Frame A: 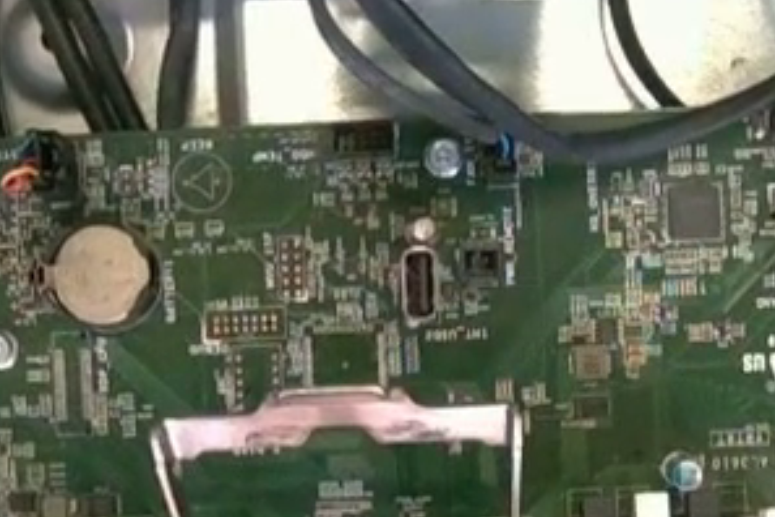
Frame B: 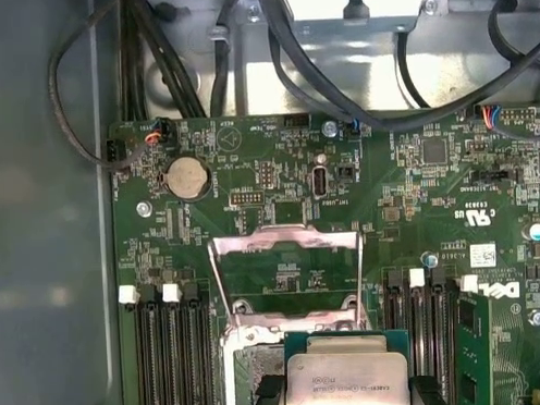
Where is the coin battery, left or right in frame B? left
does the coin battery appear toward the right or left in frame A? left
